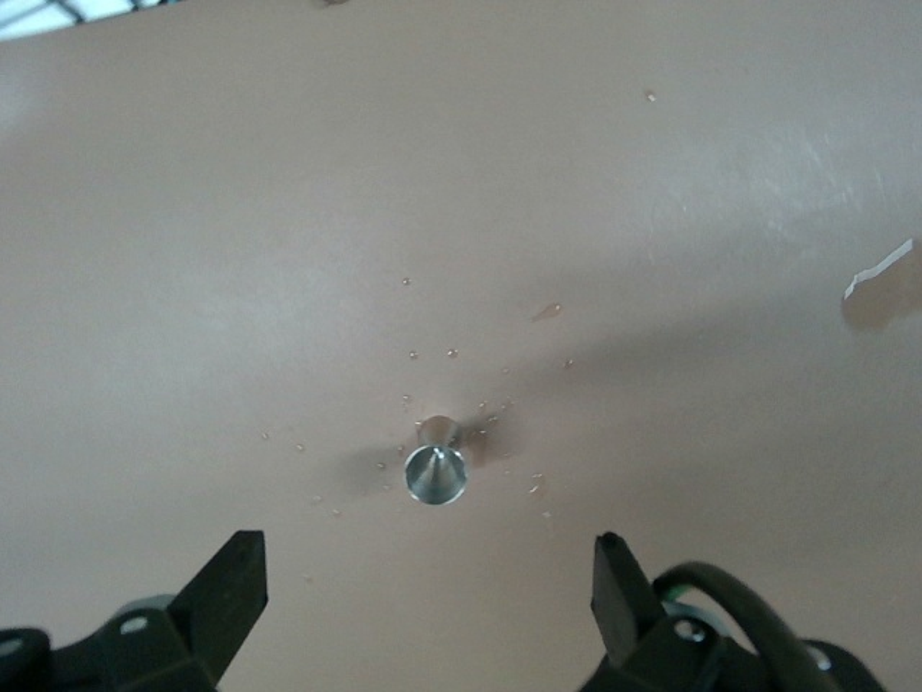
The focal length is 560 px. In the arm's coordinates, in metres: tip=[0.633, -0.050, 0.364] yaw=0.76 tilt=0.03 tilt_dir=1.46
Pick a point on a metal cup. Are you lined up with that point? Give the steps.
Metal cup: pixel (434, 470)
Going straight down, the gripper lands at: (445, 391)
Gap right in the image ≈ -0.009 m
Gap up in the image ≈ -0.048 m
Image right, in the arm's axes = (cos(yaw), sin(yaw)) = (cos(0.76), sin(0.76)) = (0.725, 0.689)
Image up, in the arm's axes = (-sin(yaw), cos(yaw)) = (-0.689, 0.725)
Move = gap right × image right + gap up × image up = -0.009 × (0.725, 0.689) + (-0.048) × (-0.689, 0.725) = (0.027, -0.041) m
Goal = tip + move = (0.633, -0.050) + (0.027, -0.041) = (0.660, -0.091) m
Distance to move = √(0.027² + (-0.041)²) = 0.049 m
Lined up (within 0.02 m)? 0.049 ≥ 0.02, so no
